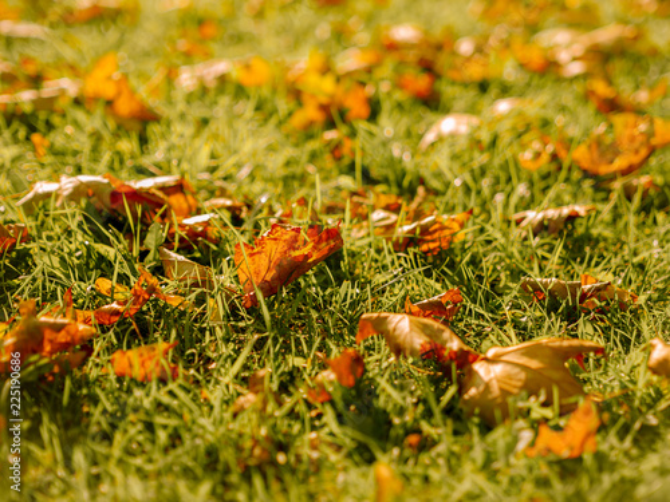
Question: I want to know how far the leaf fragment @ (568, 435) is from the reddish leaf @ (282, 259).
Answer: 22.6 cm

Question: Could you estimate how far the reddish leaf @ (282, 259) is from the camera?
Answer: 61.1 cm

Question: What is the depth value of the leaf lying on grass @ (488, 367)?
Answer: 54.7 cm

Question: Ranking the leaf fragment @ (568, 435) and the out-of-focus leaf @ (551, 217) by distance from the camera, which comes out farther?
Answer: the out-of-focus leaf

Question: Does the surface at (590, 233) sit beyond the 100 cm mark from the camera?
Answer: no

